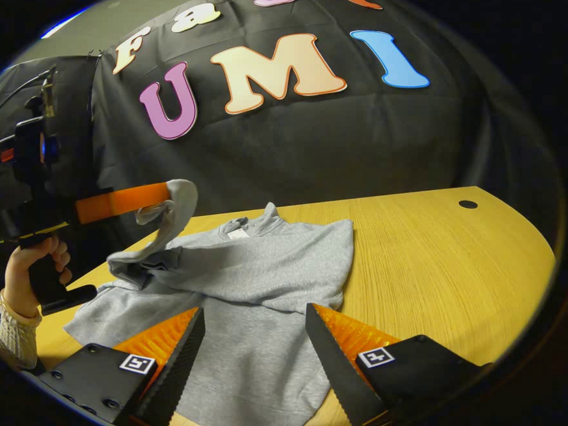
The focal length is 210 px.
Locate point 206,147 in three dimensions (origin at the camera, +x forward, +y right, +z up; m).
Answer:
(0.608, -0.244, 0.244)

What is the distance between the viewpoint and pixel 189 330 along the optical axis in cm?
10.0

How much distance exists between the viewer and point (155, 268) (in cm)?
32.1

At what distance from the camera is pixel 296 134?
54.5 centimetres

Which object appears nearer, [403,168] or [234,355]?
[234,355]

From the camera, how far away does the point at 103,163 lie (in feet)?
2.261

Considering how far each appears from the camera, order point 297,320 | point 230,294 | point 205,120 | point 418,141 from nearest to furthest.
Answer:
point 297,320 < point 230,294 < point 418,141 < point 205,120

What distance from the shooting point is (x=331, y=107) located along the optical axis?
0.494 metres

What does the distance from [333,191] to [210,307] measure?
0.476 metres

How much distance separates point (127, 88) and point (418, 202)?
1.135 meters

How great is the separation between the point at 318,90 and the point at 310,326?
23.55 inches

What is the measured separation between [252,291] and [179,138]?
2.063ft

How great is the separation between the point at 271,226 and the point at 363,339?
37.7 centimetres

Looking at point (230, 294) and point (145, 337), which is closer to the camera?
point (145, 337)

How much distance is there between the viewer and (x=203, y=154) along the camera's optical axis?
620 mm

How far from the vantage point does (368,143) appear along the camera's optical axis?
20.09 inches

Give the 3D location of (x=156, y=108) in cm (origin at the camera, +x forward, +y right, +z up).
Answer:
(56.1, -44.6, 44.9)

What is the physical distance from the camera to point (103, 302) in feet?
0.762

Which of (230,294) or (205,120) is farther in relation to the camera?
(205,120)

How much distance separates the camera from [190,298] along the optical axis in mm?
259

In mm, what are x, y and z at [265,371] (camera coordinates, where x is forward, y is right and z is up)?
(132, -9, -159)

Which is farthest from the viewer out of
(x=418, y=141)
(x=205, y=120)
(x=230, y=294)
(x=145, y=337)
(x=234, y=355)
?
(x=205, y=120)

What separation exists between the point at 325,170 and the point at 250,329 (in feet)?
1.616
